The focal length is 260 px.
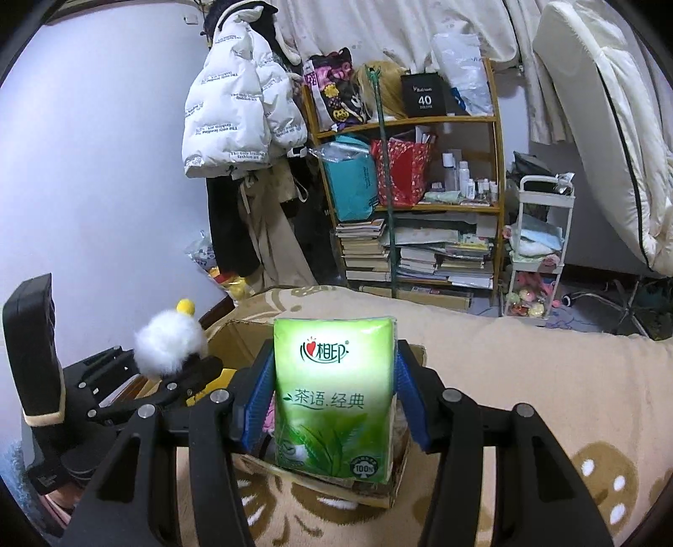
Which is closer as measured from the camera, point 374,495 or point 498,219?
point 374,495

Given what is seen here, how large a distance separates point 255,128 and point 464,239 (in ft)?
2.824

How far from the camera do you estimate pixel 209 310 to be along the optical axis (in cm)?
125.7

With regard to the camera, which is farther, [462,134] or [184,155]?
[462,134]

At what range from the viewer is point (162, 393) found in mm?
122

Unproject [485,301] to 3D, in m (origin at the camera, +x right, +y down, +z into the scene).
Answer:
(0.648, 0.095, 0.989)

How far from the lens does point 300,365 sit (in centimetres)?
9.7

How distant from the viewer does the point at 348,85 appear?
78.1 cm

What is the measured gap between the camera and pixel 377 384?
0.090 m

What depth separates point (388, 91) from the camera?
738 mm

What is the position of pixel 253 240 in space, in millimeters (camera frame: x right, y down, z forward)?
(-355, -168, 1084)

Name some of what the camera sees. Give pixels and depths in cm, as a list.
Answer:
- green tissue pack (335, 391): 9.1 cm
- beige patterned blanket (526, 379): 26.5 cm
- pompom toy (168, 345): 14.4 cm

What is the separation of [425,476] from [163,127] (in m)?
1.443

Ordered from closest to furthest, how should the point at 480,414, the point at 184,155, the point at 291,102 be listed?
the point at 480,414 < the point at 184,155 < the point at 291,102

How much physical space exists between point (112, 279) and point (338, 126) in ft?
3.695

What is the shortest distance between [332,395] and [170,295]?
1.247 metres

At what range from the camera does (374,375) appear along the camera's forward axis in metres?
0.090

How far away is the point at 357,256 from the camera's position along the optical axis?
111.7cm
